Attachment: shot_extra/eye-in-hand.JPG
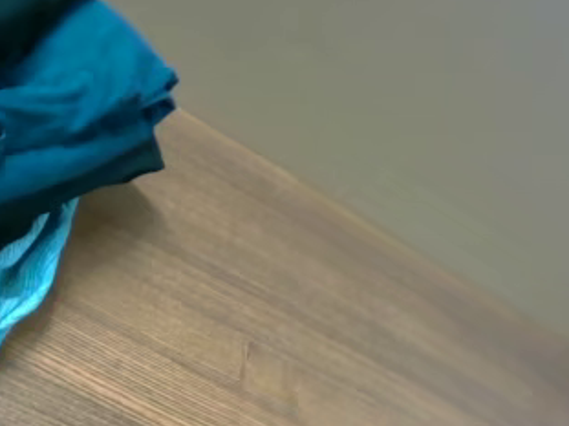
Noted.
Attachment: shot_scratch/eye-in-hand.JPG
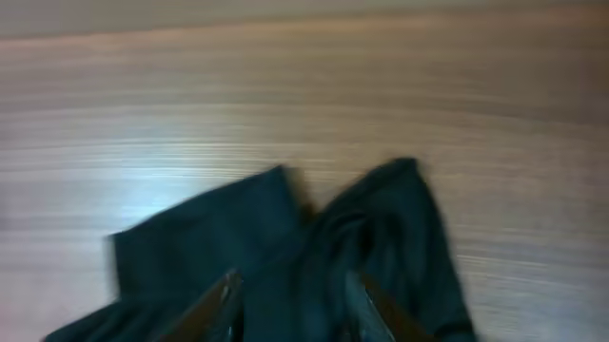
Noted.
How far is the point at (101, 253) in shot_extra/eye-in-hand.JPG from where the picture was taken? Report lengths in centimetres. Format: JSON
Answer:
{"estimate_cm": 35.9}
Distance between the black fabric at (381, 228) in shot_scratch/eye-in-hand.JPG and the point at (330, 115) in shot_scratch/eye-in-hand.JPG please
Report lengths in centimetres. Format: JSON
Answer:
{"estimate_cm": 11.9}
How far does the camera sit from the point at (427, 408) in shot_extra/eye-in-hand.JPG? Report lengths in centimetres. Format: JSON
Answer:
{"estimate_cm": 44.9}
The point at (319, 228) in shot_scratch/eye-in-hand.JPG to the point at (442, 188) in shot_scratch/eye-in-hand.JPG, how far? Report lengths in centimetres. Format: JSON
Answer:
{"estimate_cm": 11.8}
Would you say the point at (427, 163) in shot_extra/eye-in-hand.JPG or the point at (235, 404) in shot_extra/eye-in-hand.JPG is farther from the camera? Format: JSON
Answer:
{"estimate": "point at (427, 163) in shot_extra/eye-in-hand.JPG"}
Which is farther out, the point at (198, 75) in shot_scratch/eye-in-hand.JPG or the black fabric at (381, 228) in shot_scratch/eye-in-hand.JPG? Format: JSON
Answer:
{"estimate": "point at (198, 75) in shot_scratch/eye-in-hand.JPG"}
